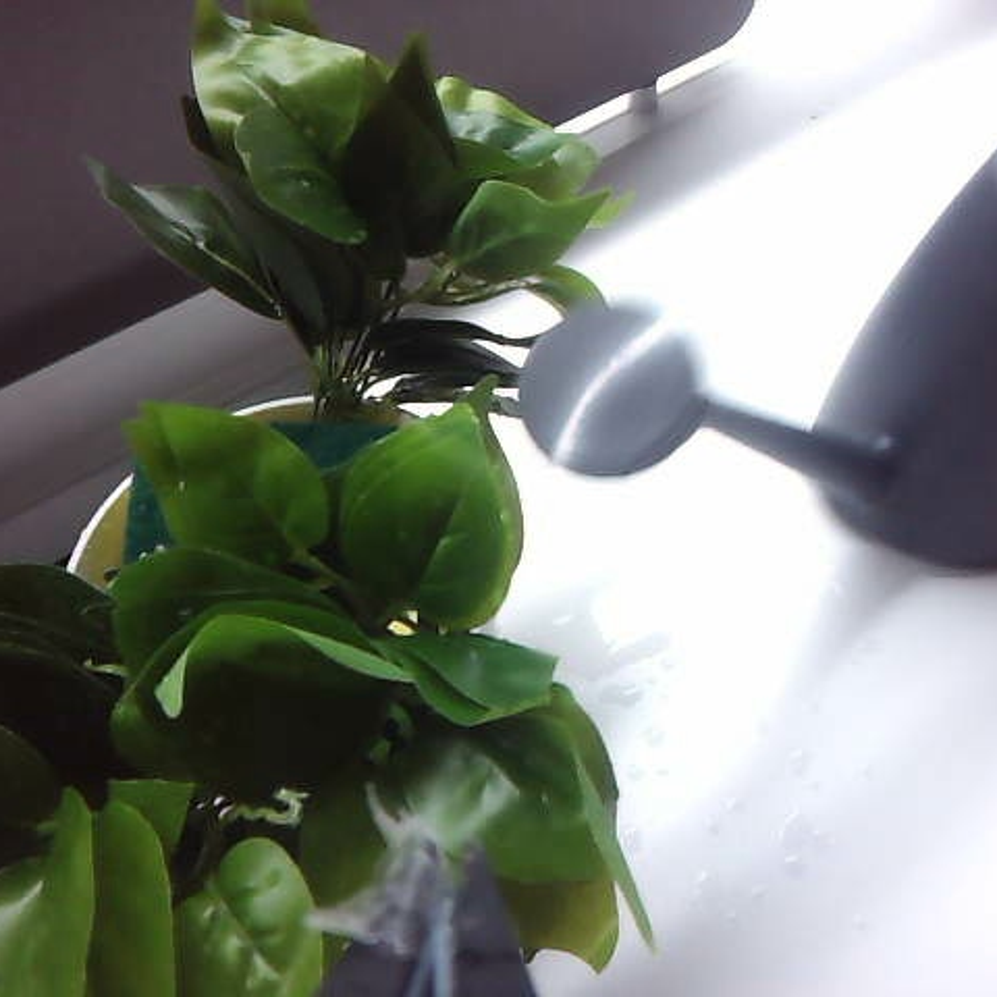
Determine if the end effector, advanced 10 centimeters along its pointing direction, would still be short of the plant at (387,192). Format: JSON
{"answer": true}
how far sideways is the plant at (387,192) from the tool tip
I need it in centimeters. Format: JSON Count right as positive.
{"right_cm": -4.4}
